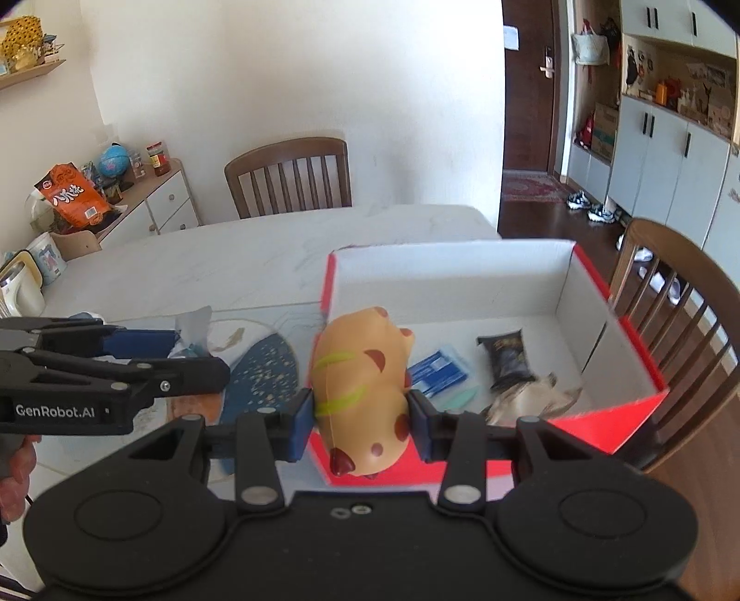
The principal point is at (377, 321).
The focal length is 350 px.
Q1. Please state where the orange toy animal is relative to the camera as three numbers (x, y, z) in centimetres, using axes x right, y down, z forward.
A1. (-0.1, 2.5, 13.0)

